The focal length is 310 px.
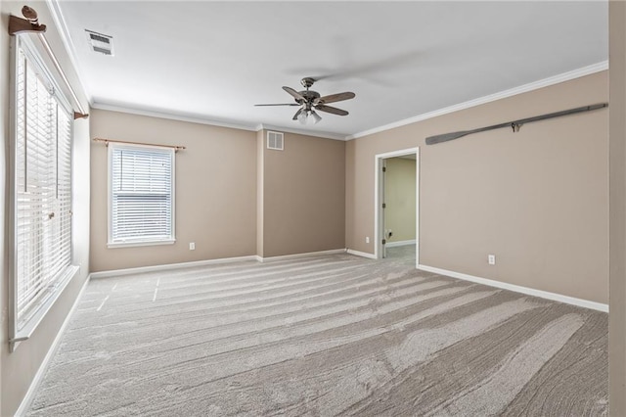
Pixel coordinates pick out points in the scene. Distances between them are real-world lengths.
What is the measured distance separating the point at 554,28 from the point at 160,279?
5.15 metres

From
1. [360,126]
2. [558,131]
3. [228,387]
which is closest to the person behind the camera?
[228,387]

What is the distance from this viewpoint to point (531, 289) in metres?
3.64

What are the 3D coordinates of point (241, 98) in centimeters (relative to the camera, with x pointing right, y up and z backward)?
(-98, 149, -415)

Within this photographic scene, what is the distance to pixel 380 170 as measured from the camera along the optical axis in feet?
19.1

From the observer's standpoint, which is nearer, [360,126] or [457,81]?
[457,81]

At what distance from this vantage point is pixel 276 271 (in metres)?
4.84

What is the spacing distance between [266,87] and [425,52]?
1.85 m

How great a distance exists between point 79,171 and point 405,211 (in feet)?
21.4

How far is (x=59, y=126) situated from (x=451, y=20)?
3.27 metres

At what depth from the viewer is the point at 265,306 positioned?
3.27 m

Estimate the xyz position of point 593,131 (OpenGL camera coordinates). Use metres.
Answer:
(2.89, 0.79, -3.15)

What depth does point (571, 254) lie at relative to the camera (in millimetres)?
3312

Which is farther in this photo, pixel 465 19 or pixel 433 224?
pixel 433 224

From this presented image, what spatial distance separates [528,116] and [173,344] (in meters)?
4.47

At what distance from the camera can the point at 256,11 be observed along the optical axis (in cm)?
228

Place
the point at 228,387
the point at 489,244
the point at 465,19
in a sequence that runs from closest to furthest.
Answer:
the point at 228,387 → the point at 465,19 → the point at 489,244

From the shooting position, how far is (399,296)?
11.8 feet

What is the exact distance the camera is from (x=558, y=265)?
341cm

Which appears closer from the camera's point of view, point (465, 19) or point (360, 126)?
point (465, 19)

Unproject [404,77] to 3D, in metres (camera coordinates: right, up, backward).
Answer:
(1.03, 1.48, -3.45)

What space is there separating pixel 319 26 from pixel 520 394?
2900mm

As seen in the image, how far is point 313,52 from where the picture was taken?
2865 millimetres
